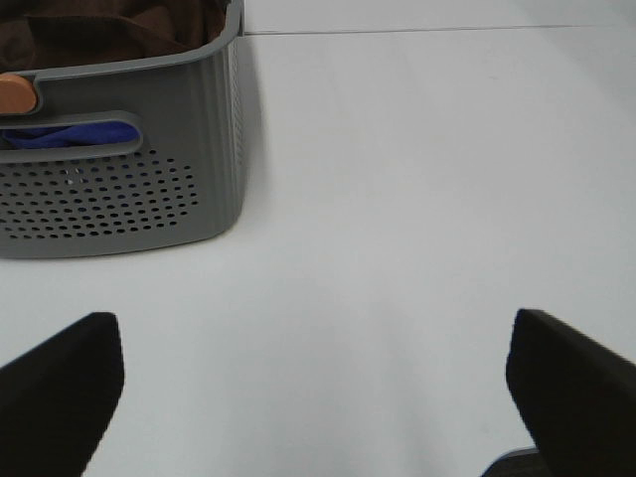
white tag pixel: white tag not found
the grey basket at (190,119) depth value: 334 millimeters
